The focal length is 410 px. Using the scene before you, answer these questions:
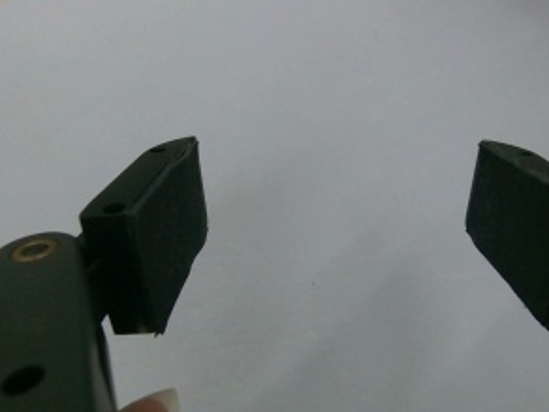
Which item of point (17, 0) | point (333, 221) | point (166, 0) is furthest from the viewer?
point (17, 0)

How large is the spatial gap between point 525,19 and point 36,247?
297 mm

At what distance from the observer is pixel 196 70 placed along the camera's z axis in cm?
27.2

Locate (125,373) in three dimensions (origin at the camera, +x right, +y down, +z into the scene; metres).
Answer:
(-0.061, 0.069, 0.175)

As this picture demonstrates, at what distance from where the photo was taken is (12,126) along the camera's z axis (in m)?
0.27

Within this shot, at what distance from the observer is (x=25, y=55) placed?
12.15 inches

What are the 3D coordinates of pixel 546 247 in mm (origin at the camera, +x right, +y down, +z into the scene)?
(56, 9, 79)

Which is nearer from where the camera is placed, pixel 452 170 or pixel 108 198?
pixel 108 198

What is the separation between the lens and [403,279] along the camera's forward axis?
0.17 metres

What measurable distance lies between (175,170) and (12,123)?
0.746 feet

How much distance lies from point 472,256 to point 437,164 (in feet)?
0.17

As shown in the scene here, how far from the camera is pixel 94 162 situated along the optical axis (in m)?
0.24

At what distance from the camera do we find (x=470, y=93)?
0.736 feet

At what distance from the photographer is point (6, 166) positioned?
0.25 metres

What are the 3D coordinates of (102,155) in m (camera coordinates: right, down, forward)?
(-0.098, -0.029, 0.244)

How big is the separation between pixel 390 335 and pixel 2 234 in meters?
0.20

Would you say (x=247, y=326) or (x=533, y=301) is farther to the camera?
(x=247, y=326)

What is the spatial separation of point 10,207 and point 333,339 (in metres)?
0.19

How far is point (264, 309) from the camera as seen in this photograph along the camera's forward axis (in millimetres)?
179

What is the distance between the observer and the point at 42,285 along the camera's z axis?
7.0 centimetres

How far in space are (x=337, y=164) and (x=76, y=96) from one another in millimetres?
179

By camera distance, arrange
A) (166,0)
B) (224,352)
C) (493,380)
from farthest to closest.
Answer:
(166,0) → (224,352) → (493,380)

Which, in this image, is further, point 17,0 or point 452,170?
point 17,0
